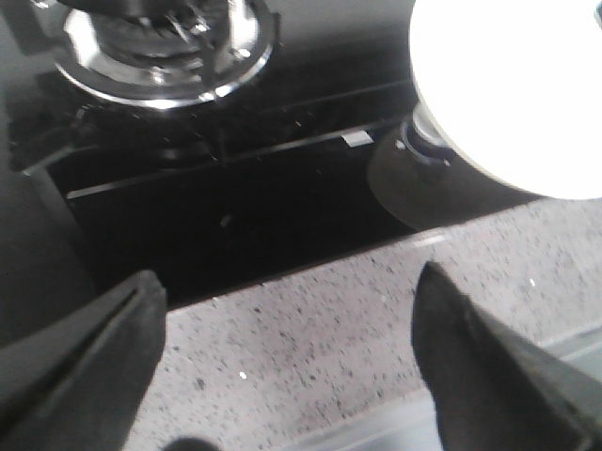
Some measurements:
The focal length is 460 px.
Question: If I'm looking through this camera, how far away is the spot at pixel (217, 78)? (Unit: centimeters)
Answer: 35 centimeters

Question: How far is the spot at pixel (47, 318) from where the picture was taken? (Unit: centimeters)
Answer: 25 centimeters

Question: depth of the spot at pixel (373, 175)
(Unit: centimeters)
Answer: 32 centimeters

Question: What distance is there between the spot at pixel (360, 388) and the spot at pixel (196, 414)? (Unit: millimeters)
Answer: 85 millimeters

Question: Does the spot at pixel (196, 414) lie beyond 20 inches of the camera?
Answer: no

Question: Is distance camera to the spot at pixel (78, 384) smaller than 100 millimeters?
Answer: yes

